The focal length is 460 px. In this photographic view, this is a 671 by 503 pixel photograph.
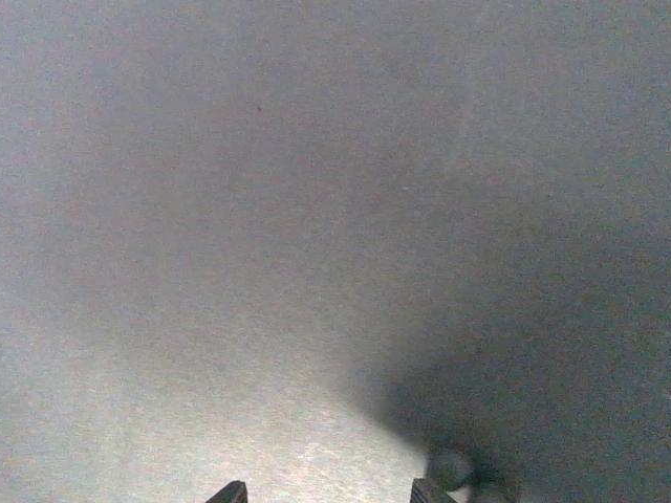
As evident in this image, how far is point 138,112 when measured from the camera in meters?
0.22

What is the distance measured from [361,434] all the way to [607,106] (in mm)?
130

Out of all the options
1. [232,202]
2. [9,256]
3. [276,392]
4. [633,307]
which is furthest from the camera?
[9,256]

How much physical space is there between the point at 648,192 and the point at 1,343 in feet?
0.91

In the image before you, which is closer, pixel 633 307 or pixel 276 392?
pixel 633 307

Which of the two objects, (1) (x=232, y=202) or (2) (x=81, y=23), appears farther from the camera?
(2) (x=81, y=23)

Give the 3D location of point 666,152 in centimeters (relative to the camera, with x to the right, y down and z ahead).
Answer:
(9.7, -2.9, 13.6)

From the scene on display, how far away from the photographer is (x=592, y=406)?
0.13m

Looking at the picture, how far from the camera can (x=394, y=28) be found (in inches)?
6.92

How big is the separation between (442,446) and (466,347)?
0.03m

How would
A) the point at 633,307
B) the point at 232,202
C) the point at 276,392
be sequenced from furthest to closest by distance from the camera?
the point at 232,202 → the point at 276,392 → the point at 633,307

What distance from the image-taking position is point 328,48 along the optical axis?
185mm

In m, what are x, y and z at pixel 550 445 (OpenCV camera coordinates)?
(0.061, 0.056, 0.131)

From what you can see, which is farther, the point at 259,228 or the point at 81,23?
the point at 81,23

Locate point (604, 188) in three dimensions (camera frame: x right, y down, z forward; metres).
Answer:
(0.081, -0.019, 0.140)

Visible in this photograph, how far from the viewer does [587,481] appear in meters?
0.13

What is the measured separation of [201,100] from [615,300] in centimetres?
17.8

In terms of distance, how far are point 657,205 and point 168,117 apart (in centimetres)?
19.3

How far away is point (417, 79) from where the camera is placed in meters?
0.17

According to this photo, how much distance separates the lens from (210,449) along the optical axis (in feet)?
0.55

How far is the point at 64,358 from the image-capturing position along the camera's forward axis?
0.20 meters

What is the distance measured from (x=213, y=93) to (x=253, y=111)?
0.97 inches

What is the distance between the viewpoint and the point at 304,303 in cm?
16.6
